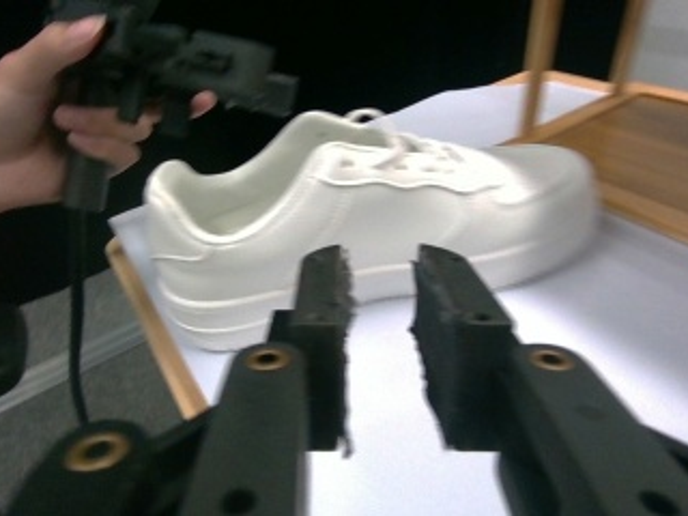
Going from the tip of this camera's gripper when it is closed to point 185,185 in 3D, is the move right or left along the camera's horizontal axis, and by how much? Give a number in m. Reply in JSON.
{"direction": "left", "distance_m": 0.095}

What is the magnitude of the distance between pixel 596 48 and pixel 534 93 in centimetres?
151.9

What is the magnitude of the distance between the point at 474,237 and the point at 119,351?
3.960 ft

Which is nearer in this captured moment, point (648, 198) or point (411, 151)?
point (411, 151)

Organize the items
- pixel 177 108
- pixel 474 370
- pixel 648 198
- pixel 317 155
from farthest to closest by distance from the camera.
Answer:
pixel 648 198 → pixel 177 108 → pixel 317 155 → pixel 474 370

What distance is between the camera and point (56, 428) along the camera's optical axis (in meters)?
1.085

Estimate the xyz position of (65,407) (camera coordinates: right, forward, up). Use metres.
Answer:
(-0.679, 1.128, -0.365)

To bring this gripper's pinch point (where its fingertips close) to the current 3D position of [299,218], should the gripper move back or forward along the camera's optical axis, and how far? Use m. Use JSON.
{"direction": "forward", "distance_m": 0.119}

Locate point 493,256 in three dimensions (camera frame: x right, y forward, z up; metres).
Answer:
(0.087, 0.272, 0.001)

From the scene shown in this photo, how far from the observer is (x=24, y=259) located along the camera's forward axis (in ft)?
3.828

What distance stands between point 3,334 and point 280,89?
0.820ft

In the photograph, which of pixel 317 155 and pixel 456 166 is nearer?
pixel 317 155

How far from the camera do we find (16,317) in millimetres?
334

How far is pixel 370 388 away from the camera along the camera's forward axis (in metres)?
0.243

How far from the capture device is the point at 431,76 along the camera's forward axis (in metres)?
1.500

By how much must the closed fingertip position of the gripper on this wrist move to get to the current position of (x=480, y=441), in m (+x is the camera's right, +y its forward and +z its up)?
(0.015, -0.032, -0.025)

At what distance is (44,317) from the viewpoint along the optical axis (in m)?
1.223

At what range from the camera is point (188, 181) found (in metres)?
0.259

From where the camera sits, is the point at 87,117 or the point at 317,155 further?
the point at 87,117

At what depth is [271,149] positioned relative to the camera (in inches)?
10.86

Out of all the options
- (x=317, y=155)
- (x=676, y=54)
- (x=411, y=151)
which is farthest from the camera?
(x=676, y=54)

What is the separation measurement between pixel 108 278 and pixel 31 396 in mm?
371

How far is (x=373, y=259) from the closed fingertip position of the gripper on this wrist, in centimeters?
14.4

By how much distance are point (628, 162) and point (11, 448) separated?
4.284 feet

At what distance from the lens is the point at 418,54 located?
4.685 ft

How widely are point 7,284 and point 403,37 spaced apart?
126.7 centimetres

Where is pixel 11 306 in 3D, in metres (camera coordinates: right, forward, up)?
(-0.246, 0.343, -0.036)
